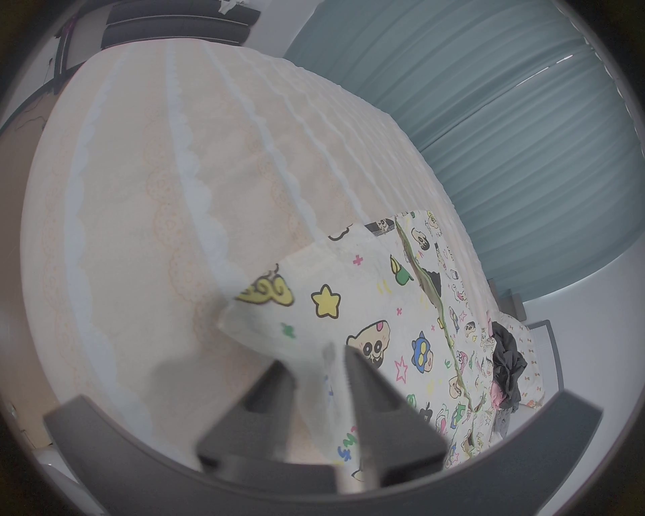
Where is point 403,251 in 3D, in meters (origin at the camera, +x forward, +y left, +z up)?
(0.218, -0.108, 0.009)

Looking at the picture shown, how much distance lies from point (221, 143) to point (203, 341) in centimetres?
14.0

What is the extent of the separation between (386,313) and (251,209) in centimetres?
13.4

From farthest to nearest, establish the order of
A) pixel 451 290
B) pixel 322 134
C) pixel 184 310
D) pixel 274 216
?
pixel 451 290 > pixel 322 134 > pixel 274 216 > pixel 184 310

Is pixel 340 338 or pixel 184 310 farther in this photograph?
pixel 340 338

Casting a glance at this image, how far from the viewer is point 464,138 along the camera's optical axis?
83.8cm

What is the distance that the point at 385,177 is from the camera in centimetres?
28.3

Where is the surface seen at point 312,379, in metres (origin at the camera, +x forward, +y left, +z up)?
(0.086, 0.005, -0.069)

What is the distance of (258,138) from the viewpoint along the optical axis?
13.7cm

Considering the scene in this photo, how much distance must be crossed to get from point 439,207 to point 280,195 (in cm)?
59.7

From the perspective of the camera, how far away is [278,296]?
92 mm

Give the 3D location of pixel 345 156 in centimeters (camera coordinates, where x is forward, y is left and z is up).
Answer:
(22.5, -3.4, 14.5)

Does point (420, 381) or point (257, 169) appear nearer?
point (257, 169)

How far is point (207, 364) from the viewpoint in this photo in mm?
64

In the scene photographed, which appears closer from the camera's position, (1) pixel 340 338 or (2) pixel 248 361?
(2) pixel 248 361

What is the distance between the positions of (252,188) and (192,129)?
77 millimetres

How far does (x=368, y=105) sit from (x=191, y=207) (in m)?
0.930

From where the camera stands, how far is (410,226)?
0.245 metres

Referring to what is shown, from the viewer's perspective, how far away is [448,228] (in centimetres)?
49.4

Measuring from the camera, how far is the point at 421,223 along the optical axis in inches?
11.37

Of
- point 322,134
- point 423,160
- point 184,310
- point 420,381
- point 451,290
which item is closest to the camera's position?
point 184,310

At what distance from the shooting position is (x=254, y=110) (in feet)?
0.491

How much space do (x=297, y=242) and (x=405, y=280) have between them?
0.101 metres
